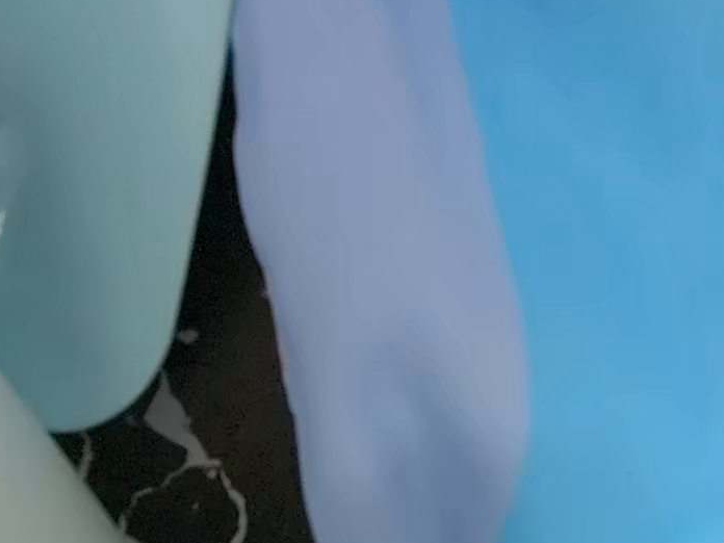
The distance from the camera to the spot at pixel (x=473, y=49) is 101 mm.
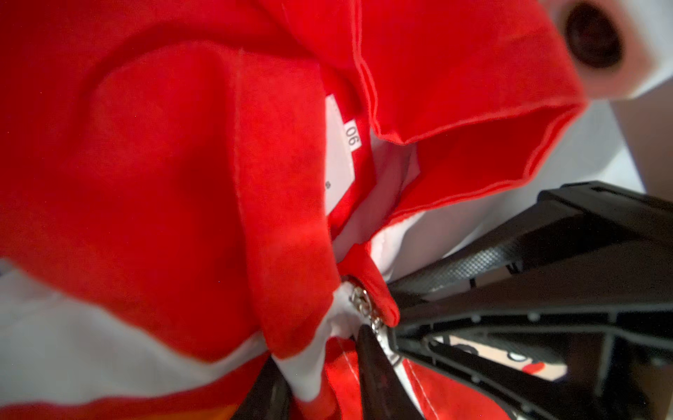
The distance from the camera to the spot at pixel (x=160, y=50) is 64 mm.
